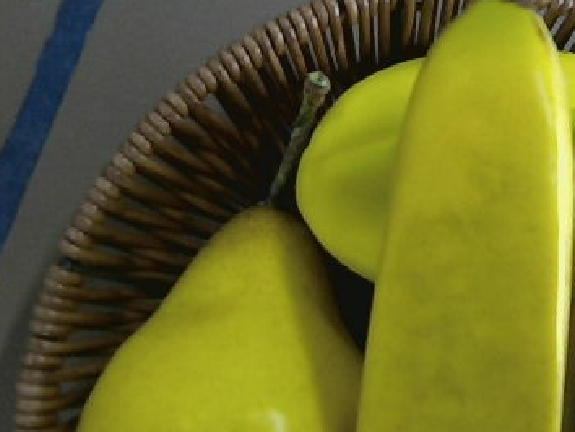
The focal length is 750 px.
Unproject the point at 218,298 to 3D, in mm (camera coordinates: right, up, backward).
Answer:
(-16, -19, -178)

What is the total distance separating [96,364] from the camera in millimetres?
194

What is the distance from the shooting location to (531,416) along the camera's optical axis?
4.93 inches

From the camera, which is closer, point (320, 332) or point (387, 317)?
point (387, 317)

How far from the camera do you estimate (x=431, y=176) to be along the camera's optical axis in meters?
0.136

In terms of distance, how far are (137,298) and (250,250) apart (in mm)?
34

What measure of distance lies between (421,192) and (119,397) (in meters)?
0.078

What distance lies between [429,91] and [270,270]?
6.4cm

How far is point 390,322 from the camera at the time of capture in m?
0.138

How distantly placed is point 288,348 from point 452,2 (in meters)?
0.099

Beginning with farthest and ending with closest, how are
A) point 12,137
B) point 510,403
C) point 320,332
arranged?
point 12,137
point 320,332
point 510,403

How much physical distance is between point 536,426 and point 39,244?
0.151 meters

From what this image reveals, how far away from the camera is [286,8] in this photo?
0.229 metres

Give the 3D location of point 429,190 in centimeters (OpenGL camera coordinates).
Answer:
(2.6, 0.5, -13.6)

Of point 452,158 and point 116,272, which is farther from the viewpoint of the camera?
point 116,272

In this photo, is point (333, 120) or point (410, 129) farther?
point (333, 120)

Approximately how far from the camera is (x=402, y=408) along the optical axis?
133 millimetres

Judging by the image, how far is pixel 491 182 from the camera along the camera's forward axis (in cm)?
13.0

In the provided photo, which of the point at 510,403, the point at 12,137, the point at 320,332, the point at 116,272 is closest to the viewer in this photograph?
the point at 510,403

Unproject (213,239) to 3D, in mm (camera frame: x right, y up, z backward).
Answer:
(-19, -6, -201)

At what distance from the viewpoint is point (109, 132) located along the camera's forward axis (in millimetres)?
224

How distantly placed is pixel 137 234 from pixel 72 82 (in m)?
0.056

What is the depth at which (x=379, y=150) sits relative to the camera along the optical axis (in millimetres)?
172
